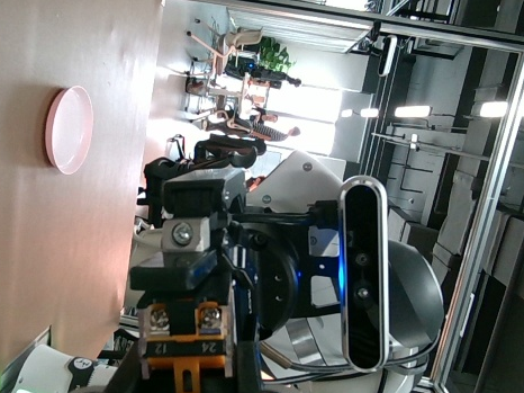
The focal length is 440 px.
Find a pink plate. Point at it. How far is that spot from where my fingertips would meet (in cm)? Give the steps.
Where the fingertips would meet: pixel (193, 365), depth ≈ 16.4 cm
Pink plate: pixel (68, 134), depth ≈ 91.8 cm
Forward = object depth − fingertip depth = 91.8 − 16.4 = 75.4 cm
Right of the fingertips ≈ -31.2 cm
Down from the fingertips ≈ -20.2 cm
Total distance = √(forward² + right² + down²) = √(75.4² + (-31.2)² + (-20.2)²) = 84.1 cm
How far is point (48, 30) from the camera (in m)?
0.784
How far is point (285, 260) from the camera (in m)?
0.289
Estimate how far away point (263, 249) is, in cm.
28.6
